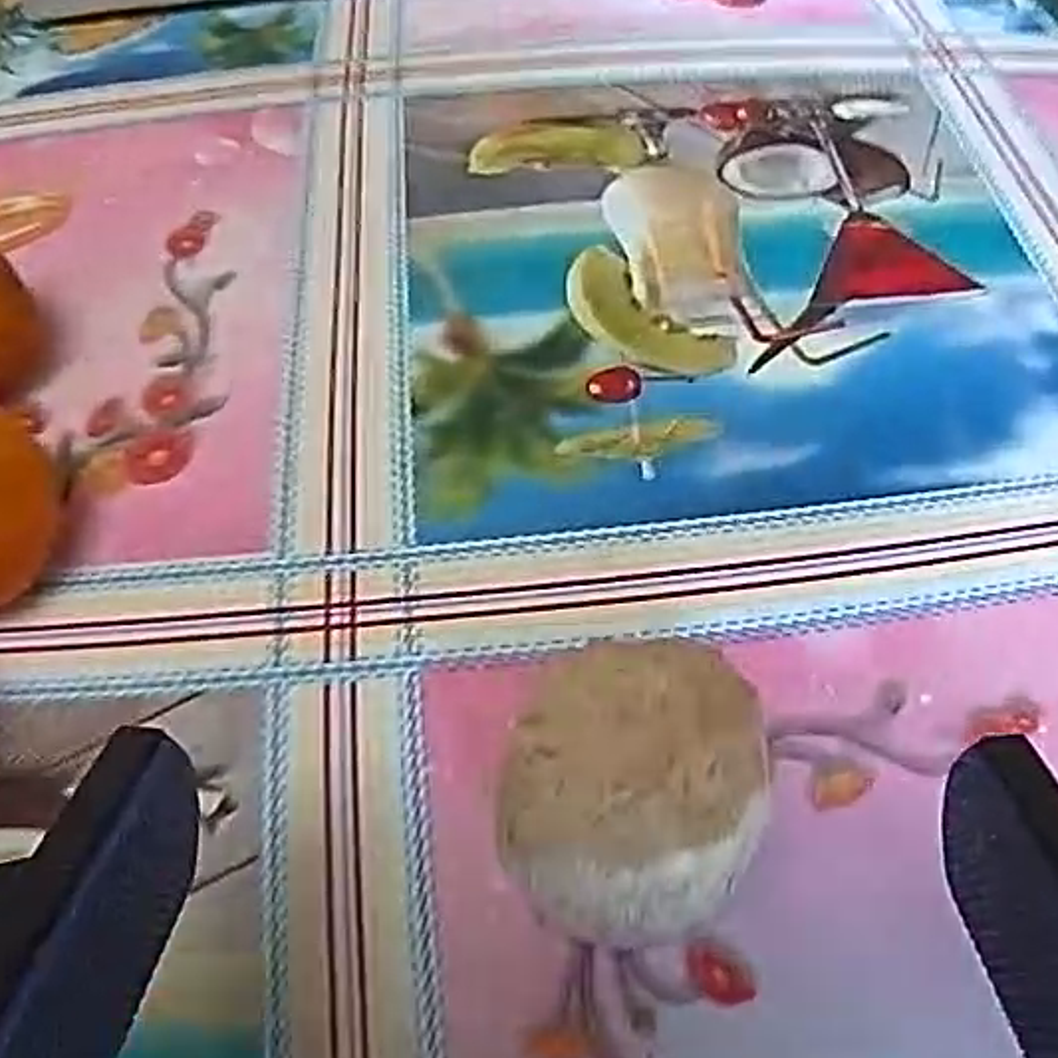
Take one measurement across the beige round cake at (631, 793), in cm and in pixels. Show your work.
Physical span ~ 2.9 cm
Edge pixels: (499, 793), (769, 793)
Apparent span = 769 - 499 = 270 px
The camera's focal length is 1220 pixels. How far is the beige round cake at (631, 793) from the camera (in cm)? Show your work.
Depth = focal length * physical span / apparent span = 1220 * 2.9 / 270 = 13.1 cm
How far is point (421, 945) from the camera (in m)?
0.142
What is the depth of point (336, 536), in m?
0.188
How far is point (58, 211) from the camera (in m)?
0.248
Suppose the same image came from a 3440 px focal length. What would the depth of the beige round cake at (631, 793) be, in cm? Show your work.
Depth = focal length * physical span / apparent span = 3440 * 2.9 / 270 = 36.9 cm
